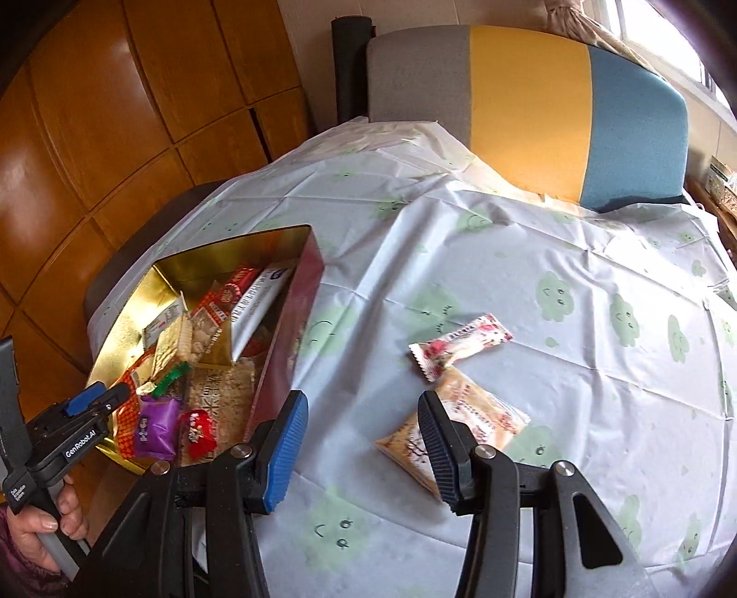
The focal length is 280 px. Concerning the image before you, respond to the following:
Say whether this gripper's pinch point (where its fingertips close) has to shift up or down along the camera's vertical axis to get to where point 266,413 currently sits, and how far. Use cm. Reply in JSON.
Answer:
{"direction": "down", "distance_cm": 2.5}

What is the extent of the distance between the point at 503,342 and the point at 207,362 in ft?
0.81

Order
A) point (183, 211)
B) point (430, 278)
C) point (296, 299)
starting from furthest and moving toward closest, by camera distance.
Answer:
point (183, 211) > point (430, 278) > point (296, 299)

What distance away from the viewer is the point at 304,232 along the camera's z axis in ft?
0.94

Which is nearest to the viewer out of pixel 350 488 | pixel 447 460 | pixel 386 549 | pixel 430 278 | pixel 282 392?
pixel 447 460

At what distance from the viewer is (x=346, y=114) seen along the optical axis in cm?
89.3

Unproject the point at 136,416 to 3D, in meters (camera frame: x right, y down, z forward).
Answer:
(-0.242, 0.102, 0.218)

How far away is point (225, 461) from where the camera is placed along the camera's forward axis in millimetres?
68

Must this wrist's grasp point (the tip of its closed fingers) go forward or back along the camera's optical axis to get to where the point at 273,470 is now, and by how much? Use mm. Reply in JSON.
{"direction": "back", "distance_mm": 60}

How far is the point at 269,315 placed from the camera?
0.887 feet

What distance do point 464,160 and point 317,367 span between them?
2.226 feet

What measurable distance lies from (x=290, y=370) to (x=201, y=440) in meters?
0.09

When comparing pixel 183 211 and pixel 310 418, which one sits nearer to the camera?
pixel 310 418

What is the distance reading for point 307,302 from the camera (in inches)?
9.91

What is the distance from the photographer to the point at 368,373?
21.5 cm

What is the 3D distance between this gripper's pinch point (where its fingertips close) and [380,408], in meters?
0.07

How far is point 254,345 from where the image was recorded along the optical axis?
233 millimetres

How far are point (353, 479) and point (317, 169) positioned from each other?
521 mm

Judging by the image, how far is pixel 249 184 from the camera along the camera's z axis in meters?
0.55

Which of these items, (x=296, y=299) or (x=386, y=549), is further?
(x=296, y=299)

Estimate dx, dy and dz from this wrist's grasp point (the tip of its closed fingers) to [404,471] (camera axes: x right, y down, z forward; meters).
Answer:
(0.027, 0.064, 0.039)

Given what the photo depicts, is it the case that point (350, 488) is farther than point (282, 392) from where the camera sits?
No

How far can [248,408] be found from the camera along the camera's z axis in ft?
0.62

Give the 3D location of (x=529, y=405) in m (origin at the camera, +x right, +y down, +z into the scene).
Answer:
(0.126, 0.063, 0.180)

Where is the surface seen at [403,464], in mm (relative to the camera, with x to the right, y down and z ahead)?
(26, 91, 161)

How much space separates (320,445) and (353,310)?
0.12 metres

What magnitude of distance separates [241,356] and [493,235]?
0.29 m
